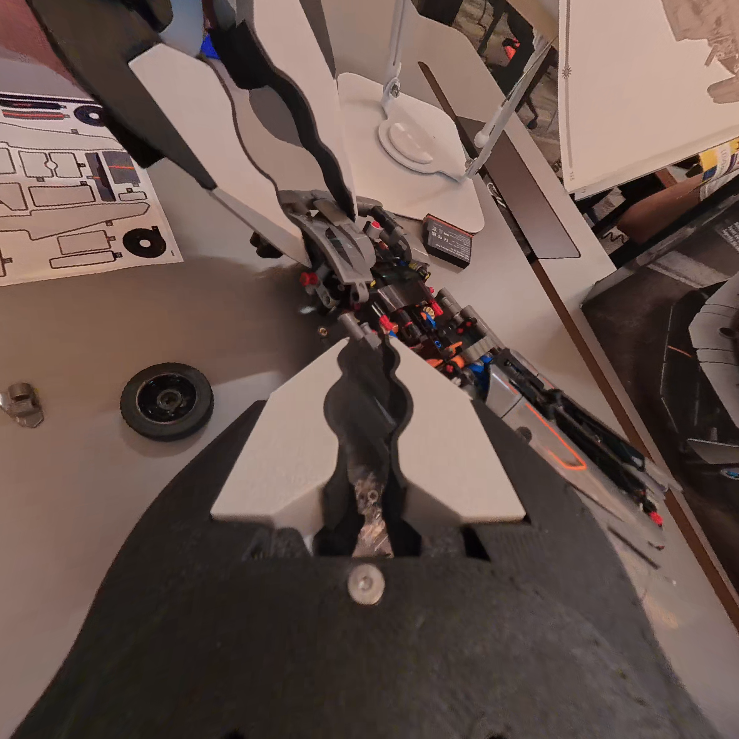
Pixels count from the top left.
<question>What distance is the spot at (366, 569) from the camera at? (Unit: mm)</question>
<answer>It's about 52 millimetres away.</answer>
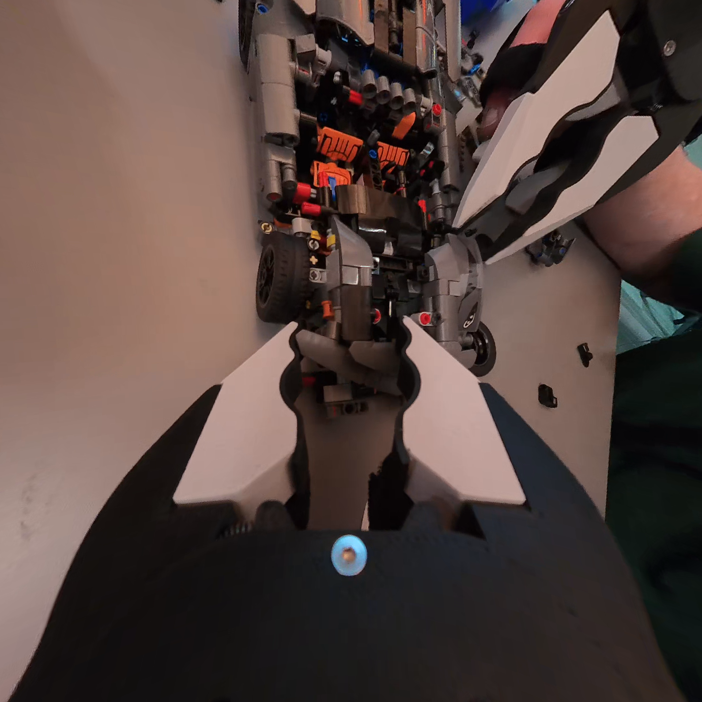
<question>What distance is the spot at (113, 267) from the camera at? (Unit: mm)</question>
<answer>It's about 133 millimetres away.</answer>
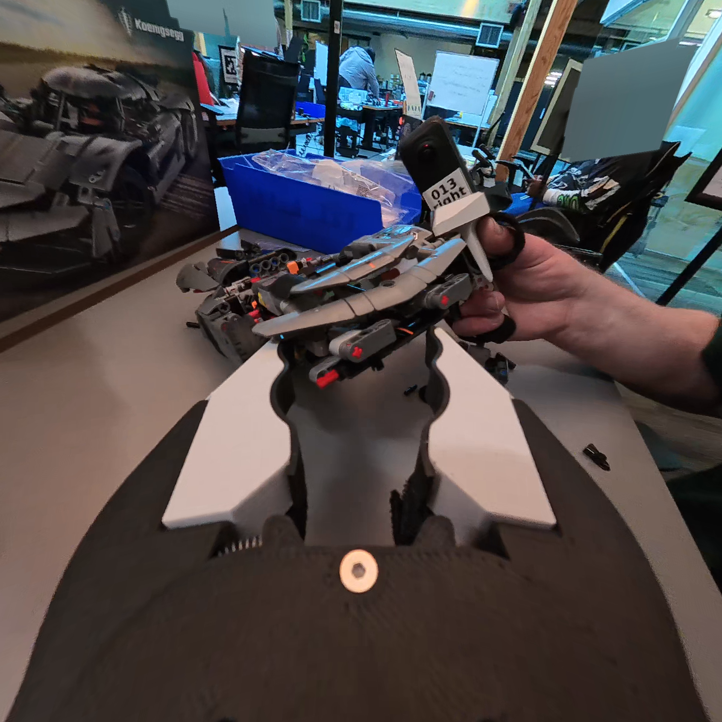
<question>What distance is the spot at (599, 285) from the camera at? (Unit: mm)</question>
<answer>It's about 273 millimetres away.</answer>
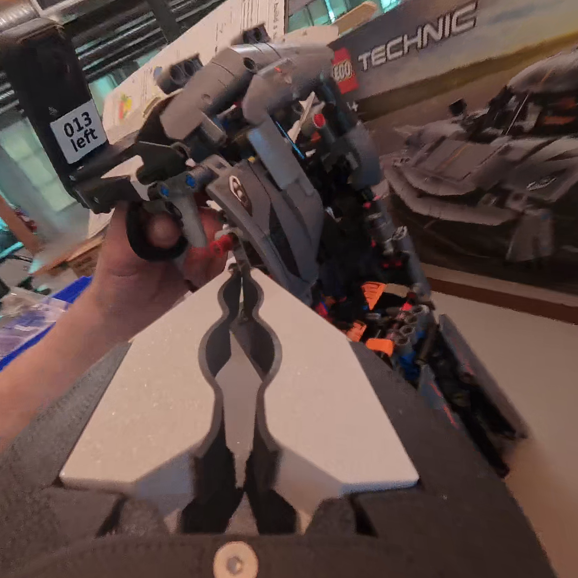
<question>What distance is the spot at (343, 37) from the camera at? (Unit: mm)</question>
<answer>It's about 379 millimetres away.</answer>
